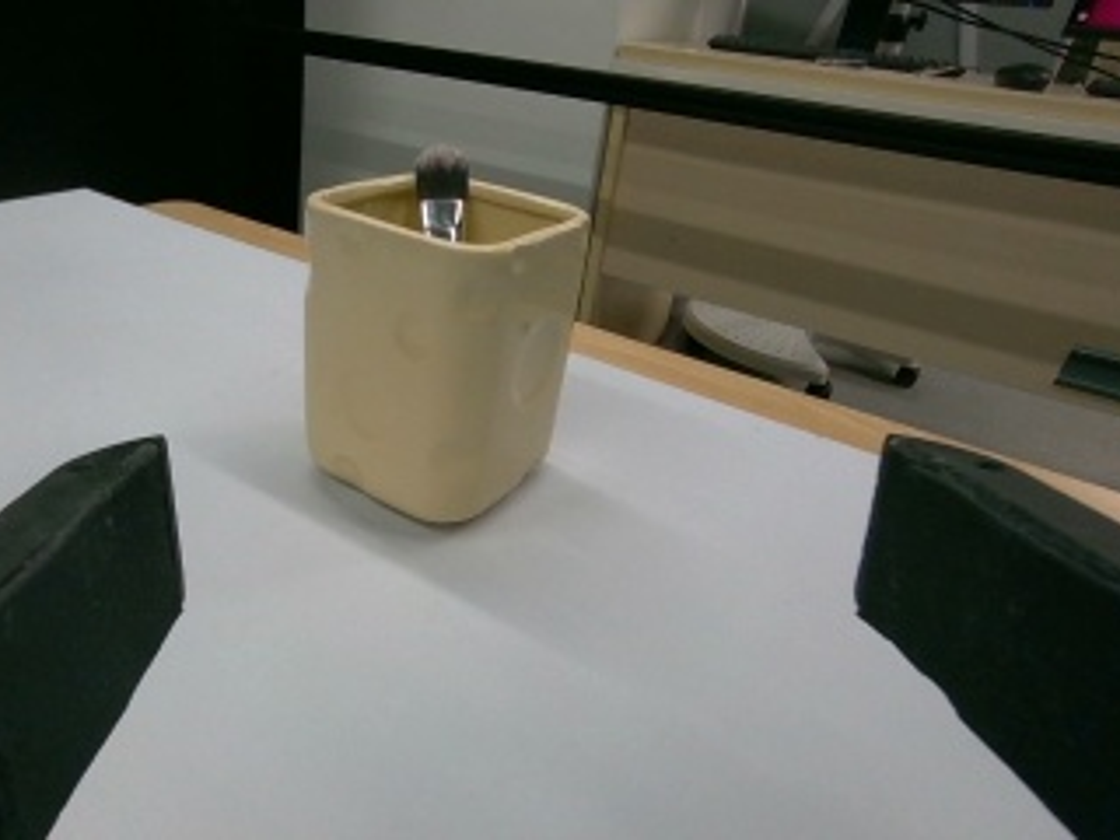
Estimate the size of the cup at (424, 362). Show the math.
Actual size ≈ 14.2 cm
Opposite edges: (402, 512), (457, 152)
Apparent size = √((457 - 402)² + (512 - 152)²) = 364 px
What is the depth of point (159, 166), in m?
1.32
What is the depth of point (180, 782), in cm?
18.4
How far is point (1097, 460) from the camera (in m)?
1.68
